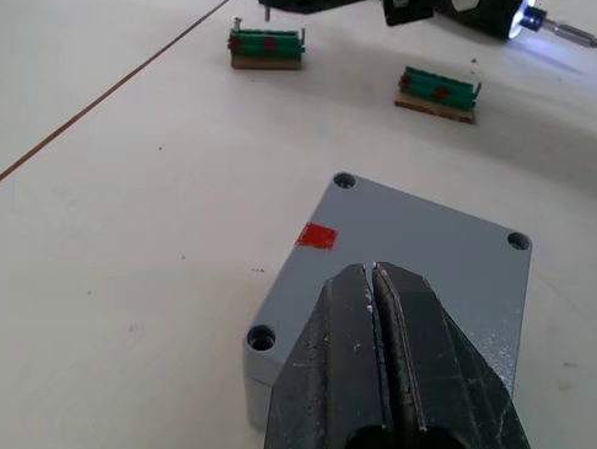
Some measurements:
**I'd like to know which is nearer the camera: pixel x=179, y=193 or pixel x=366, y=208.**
Pixel x=366, y=208.

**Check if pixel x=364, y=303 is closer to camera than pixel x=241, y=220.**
Yes.

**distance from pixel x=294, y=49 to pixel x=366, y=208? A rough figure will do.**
0.18 metres.

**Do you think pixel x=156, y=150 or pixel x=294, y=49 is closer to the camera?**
Pixel x=156, y=150.

